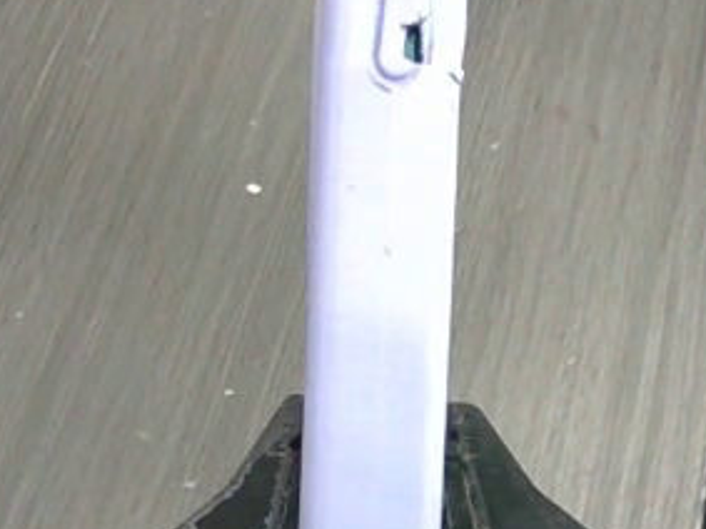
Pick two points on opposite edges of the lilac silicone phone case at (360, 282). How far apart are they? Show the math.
Physical size ≈ 1.1 cm
Opposite edges: (311, 280), (451, 287)
Size in pixels = √((451 - 311)² + (287 - 280)²) = 140 px
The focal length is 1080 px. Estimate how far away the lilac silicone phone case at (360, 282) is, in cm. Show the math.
Distance from the camera = focal length × physical size / size in pixels = 1080 × 1.1 / 140 = 8.5 cm
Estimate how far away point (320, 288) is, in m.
0.088
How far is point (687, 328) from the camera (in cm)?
41.2
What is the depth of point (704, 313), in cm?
41.5
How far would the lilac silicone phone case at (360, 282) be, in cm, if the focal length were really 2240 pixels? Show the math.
Distance from the camera = focal length × physical size / size in pixels = 2240 × 1.1 / 140 = 17.6 cm
